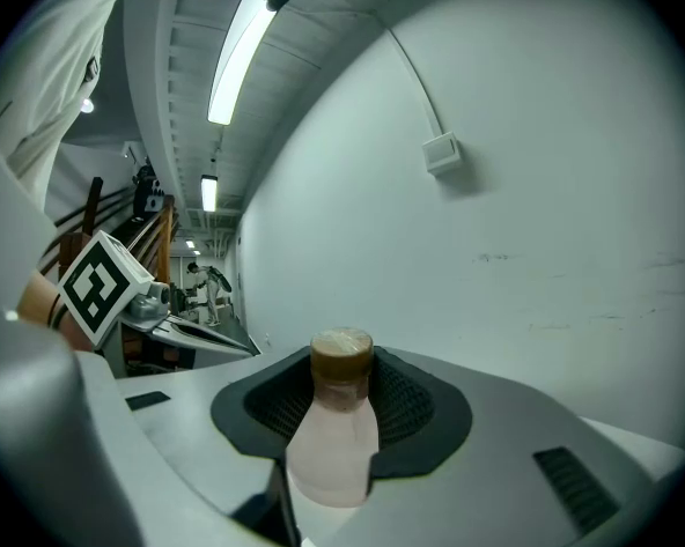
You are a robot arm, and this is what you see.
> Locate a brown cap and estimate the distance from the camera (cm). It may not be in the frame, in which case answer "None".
(341, 361), 8.4 centimetres
